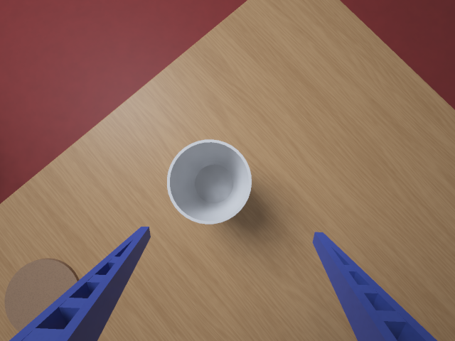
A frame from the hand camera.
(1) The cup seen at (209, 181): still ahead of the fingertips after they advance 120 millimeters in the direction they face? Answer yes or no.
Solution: Yes
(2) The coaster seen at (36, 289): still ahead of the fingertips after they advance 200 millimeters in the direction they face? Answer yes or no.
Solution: No
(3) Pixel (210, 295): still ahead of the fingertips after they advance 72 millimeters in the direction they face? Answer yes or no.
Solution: Yes
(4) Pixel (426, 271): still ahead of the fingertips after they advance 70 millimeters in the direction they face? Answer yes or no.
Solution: Yes
